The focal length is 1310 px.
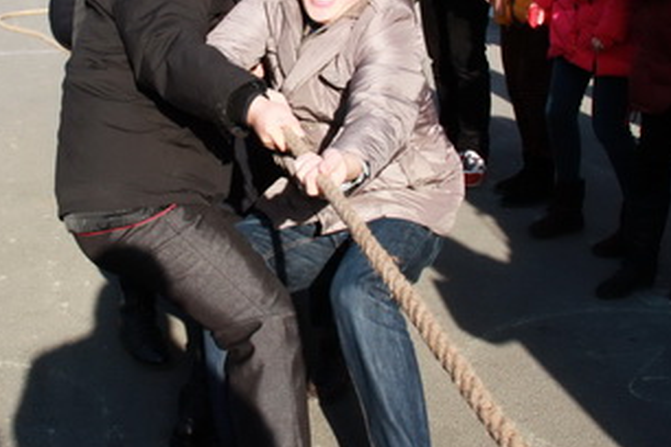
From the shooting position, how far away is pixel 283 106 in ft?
10.2

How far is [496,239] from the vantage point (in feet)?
19.2

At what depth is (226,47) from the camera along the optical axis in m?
3.59

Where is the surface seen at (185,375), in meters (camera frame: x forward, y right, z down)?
(4.40, -0.50, 0.51)

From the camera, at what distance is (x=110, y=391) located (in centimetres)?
430

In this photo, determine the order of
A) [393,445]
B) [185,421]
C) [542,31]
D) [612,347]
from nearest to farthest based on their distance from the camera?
[393,445] → [185,421] → [612,347] → [542,31]

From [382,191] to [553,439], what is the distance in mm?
947

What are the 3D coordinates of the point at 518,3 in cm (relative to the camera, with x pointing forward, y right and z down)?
(611, 85, -102)

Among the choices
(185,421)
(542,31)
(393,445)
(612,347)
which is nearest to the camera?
(393,445)

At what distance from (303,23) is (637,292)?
6.89 feet

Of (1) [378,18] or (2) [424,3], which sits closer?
(1) [378,18]

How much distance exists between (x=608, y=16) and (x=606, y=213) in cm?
126

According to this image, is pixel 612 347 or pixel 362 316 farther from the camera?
pixel 612 347

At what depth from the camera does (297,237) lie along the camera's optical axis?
3633 mm

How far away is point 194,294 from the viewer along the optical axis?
3.27 m

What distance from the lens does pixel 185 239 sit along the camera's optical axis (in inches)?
130

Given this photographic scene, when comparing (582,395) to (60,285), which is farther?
(60,285)

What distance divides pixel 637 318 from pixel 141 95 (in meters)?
2.28

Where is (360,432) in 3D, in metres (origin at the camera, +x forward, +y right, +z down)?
(4.03, 0.07, 0.63)

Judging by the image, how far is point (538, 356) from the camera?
180 inches

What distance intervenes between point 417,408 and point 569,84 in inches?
105

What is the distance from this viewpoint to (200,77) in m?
3.12

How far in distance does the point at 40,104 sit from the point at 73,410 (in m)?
5.06
